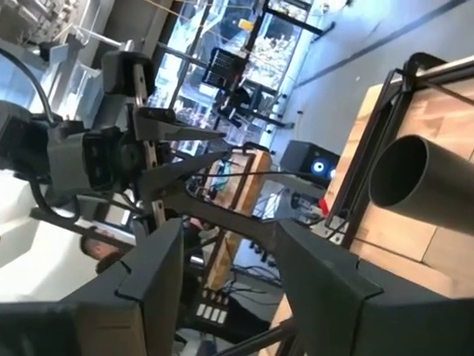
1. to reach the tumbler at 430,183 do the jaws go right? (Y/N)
Y
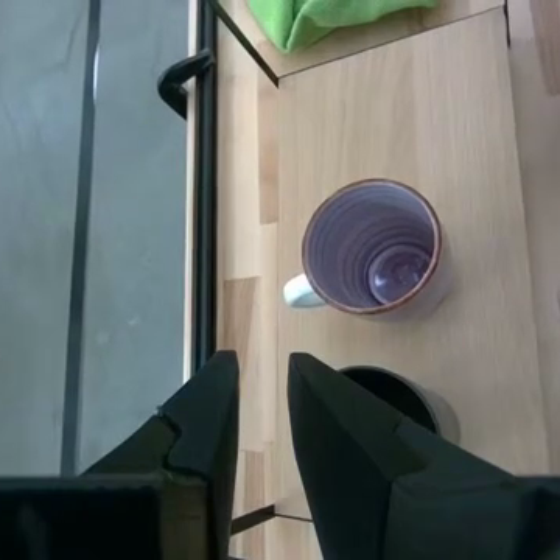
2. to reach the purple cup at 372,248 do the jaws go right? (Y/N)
Y
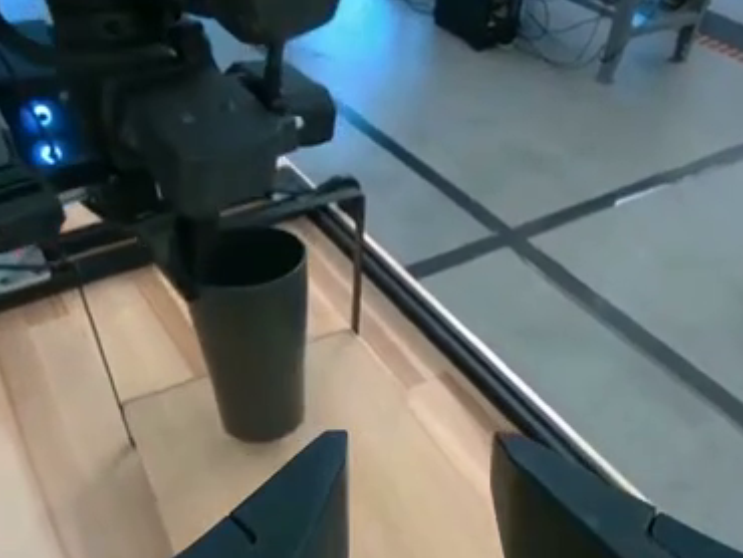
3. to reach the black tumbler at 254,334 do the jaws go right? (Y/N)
N
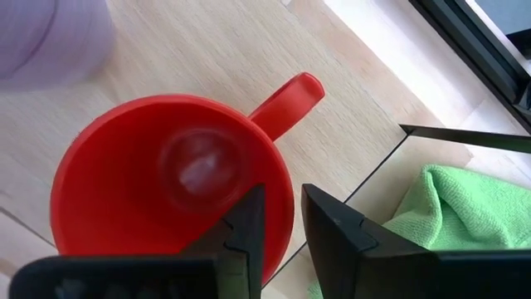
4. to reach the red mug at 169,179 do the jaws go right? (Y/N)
N
